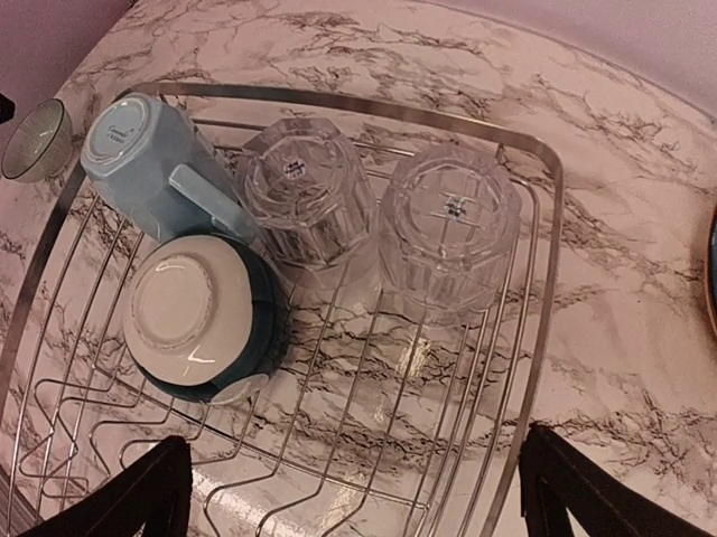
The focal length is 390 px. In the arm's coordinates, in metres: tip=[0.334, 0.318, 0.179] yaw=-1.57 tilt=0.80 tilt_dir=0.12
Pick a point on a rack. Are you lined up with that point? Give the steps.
Rack: pixel (387, 427)
Spot straight below the gripper: (381, 422)
Error right in the picture ≈ 0.003 m
Error up in the picture ≈ -0.004 m
Picture right, in the arm's axes = (cos(yaw), sin(yaw)) = (cos(-1.57), sin(-1.57)) = (0.001, -1.000)
Picture up, in the arm's axes = (-sin(yaw), cos(yaw)) = (1.000, 0.001)
Move = error right · picture right + error up · picture up = 0.003 · (0.001, -1.000) + (-0.004) · (1.000, 0.001) = (-0.004, -0.003) m
Goal = tip + move = (0.334, 0.318) + (-0.004, -0.003) = (0.330, 0.315) m
Distance to move = √((-0.004)² + (-0.003)²) = 0.005 m
Lined up (within 0.02 m)? 0.005 < 0.02, so yes
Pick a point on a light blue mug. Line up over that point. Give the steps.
Light blue mug: pixel (148, 159)
Spot straight below the gripper: (381, 422)
Error right in the picture ≈ -0.117 m
Error up in the picture ≈ 0.138 m
Picture right, in the arm's axes = (cos(yaw), sin(yaw)) = (cos(-1.57), sin(-1.57)) = (0.001, -1.000)
Picture up, in the arm's axes = (-sin(yaw), cos(yaw)) = (1.000, 0.001)
Move = error right · picture right + error up · picture up = -0.117 · (0.001, -1.000) + 0.138 · (1.000, 0.001) = (0.138, 0.117) m
Goal = tip + move = (0.334, 0.318) + (0.138, 0.117) = (0.472, 0.435) m
Distance to move = √(0.138² + 0.117²) = 0.181 m
Lined up to begin with (within 0.02 m)? 0.181 ≥ 0.02, so no
